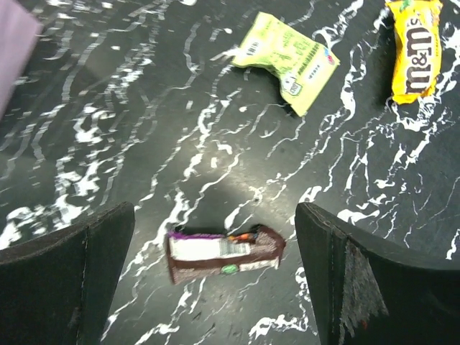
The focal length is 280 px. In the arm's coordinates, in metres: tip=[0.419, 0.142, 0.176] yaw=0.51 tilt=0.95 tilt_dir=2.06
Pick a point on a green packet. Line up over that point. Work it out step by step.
Green packet: pixel (285, 58)
Spot straight below the gripper: (214, 200)
Offset right in the image: about 0.074 m
Offset up in the image: about 0.148 m
Image right, in the arm's axes = (cos(yaw), sin(yaw)) = (cos(0.51), sin(0.51)) = (0.873, 0.488)
Image up, in the arm's axes = (-sin(yaw), cos(yaw)) = (-0.488, 0.873)
Move = offset right * image right + offset up * image up = 0.074 * (0.873, 0.488) + 0.148 * (-0.488, 0.873) = (-0.008, 0.165) m
New position = tip + move = (0.419, 0.142) + (-0.008, 0.165) = (0.411, 0.307) m
Distance to move = sqrt((-0.008)^2 + 0.165^2) = 0.165 m
Lined up before the move (within 0.02 m)? 0.165 >= 0.02, so no
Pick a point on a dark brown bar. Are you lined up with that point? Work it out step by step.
Dark brown bar: pixel (223, 253)
Spot straight below the gripper: (214, 200)
Offset right in the image: about 0.009 m
Offset up in the image: about -0.051 m
Image right, in the arm's axes = (cos(yaw), sin(yaw)) = (cos(0.51), sin(0.51)) = (0.873, 0.488)
Image up, in the arm's axes = (-sin(yaw), cos(yaw)) = (-0.488, 0.873)
Move = offset right * image right + offset up * image up = 0.009 * (0.873, 0.488) + (-0.051) * (-0.488, 0.873) = (0.033, -0.040) m
New position = tip + move = (0.419, 0.142) + (0.033, -0.040) = (0.452, 0.102) m
Distance to move = sqrt(0.033^2 + (-0.040)^2) = 0.052 m
Lined up (within 0.02 m)? 0.052 >= 0.02, so no
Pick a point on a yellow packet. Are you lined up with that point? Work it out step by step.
Yellow packet: pixel (416, 47)
Spot straight below the gripper: (214, 200)
Offset right in the image: about 0.212 m
Offset up in the image: about 0.161 m
Image right, in the arm's axes = (cos(yaw), sin(yaw)) = (cos(0.51), sin(0.51)) = (0.873, 0.488)
Image up, in the arm's axes = (-sin(yaw), cos(yaw)) = (-0.488, 0.873)
Move = offset right * image right + offset up * image up = 0.212 * (0.873, 0.488) + 0.161 * (-0.488, 0.873) = (0.107, 0.244) m
New position = tip + move = (0.419, 0.142) + (0.107, 0.244) = (0.526, 0.386) m
Distance to move = sqrt(0.107^2 + 0.244^2) = 0.266 m
Lined up (within 0.02 m)? 0.266 >= 0.02, so no
